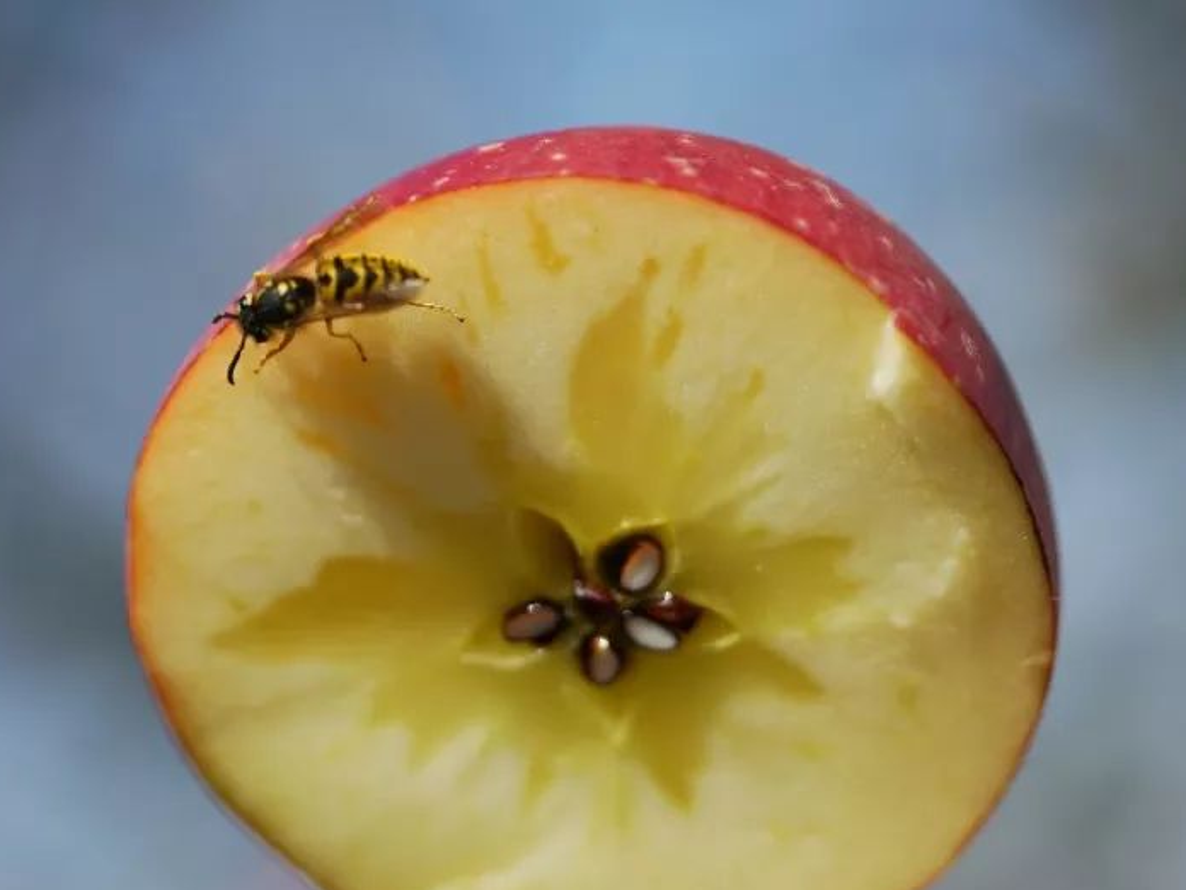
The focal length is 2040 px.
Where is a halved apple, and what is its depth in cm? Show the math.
Pixel: (605, 565)
Opposite edges: (135, 623), (1048, 512)
Apparent size = sqrt((1048 - 135)**2 + (623 - 512)**2) = 920 px
Actual size ~ 6.8 cm
Distance from the camera = focal length * actual size / apparent size = 2040 * 6.8 / 920 = 15.1 cm
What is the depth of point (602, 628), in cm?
16.0
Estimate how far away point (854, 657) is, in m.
0.152
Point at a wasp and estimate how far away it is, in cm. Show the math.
Pixel: (324, 290)
Opposite edges: (212, 323), (411, 263)
Apparent size = sqrt((411 - 212)**2 + (323 - 263)**2) = 208 px
Actual size ~ 1.4 cm
Distance from the camera = focal length * actual size / apparent size = 2040 * 1.4 / 208 = 13.7 cm
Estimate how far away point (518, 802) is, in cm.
16.1
